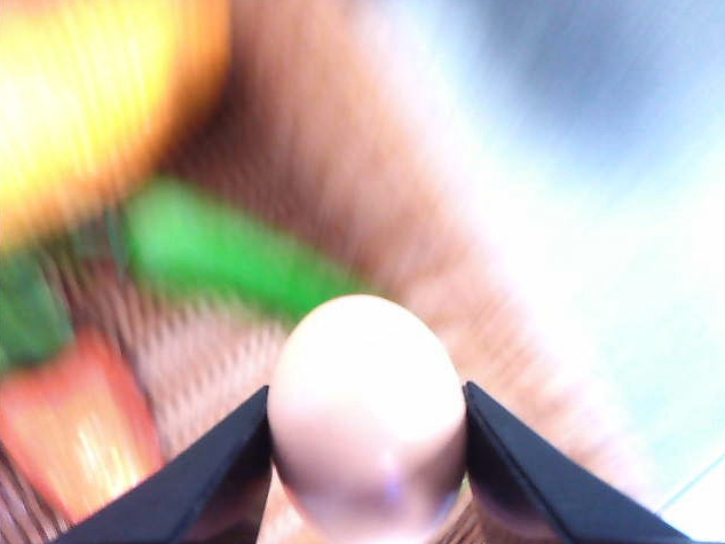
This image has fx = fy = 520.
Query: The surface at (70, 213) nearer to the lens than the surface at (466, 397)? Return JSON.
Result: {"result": false}
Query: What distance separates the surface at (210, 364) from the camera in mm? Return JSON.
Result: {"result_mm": 208}
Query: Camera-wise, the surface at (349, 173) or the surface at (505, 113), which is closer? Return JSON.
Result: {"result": "surface at (349, 173)"}
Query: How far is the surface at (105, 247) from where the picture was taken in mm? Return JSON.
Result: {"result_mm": 190}
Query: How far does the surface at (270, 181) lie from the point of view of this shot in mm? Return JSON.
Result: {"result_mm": 213}
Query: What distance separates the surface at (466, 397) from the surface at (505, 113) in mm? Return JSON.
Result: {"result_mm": 164}
